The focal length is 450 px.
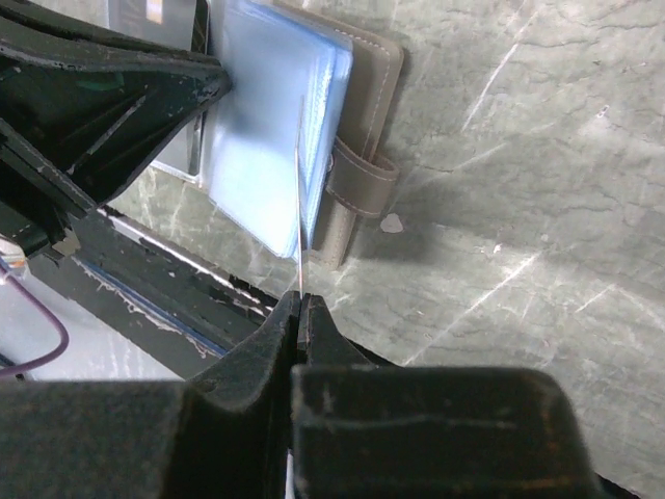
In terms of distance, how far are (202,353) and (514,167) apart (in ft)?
0.792

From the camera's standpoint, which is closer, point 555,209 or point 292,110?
point 555,209

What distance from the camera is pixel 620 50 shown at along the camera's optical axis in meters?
0.126

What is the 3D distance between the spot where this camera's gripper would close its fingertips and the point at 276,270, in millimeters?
98

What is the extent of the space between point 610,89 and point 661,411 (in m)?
0.115

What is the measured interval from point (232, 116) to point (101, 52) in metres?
0.063

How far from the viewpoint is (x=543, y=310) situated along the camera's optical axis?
0.560ft

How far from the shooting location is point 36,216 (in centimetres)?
15.8

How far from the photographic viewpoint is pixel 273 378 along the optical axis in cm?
7.9

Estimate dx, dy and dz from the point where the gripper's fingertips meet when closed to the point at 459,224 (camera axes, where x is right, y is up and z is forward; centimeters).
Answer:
(5.8, 2.8, 2.6)

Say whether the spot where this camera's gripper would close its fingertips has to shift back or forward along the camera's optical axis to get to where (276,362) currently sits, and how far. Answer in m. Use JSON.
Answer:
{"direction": "back", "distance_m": 0.061}

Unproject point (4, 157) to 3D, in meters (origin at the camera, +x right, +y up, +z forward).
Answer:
(-0.105, 0.029, 0.140)

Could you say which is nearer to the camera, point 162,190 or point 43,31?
point 43,31

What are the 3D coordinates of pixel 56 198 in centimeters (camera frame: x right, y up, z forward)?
(-10.3, 1.9, 16.5)

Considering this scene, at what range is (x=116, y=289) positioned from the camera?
345 mm

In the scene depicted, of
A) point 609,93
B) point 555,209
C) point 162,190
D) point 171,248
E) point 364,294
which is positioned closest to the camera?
point 609,93

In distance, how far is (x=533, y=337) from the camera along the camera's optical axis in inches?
6.99

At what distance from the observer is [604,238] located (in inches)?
5.86

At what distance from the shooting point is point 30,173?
14.9 centimetres

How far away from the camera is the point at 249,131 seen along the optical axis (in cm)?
20.0

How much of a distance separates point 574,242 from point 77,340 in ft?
1.494

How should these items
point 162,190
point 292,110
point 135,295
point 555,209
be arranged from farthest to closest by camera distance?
point 135,295
point 162,190
point 292,110
point 555,209

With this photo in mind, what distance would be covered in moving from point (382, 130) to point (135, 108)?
0.096 metres

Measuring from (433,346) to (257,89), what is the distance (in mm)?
137

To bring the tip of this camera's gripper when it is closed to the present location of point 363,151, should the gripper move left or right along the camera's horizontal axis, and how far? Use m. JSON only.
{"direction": "right", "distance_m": 0.021}

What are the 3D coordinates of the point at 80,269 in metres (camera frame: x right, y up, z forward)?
(-0.209, -0.017, 0.366)

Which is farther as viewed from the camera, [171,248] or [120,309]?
[120,309]
